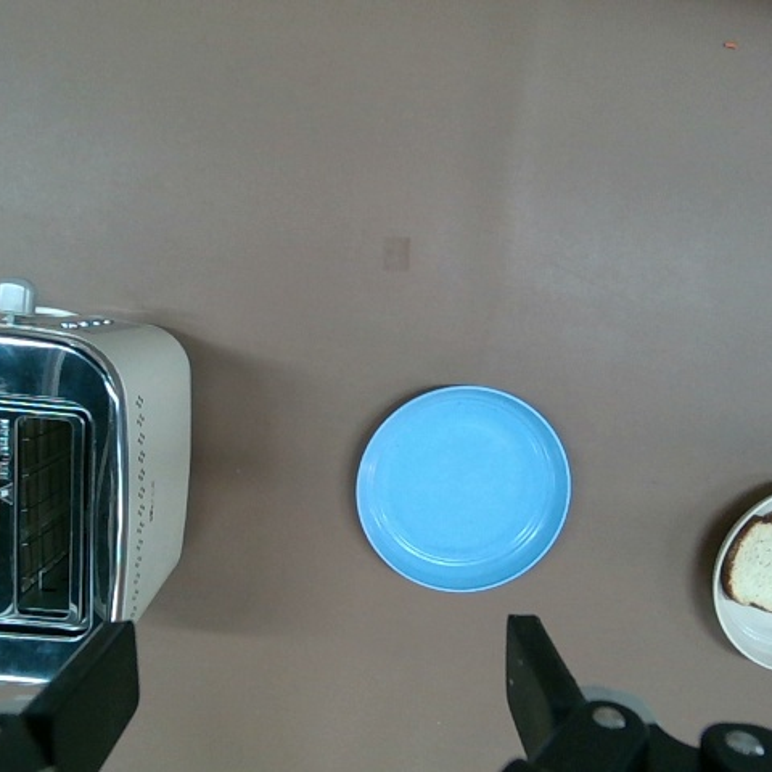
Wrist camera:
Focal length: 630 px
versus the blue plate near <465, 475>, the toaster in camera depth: closer
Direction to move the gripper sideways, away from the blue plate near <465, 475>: left.
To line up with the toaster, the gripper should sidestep left.
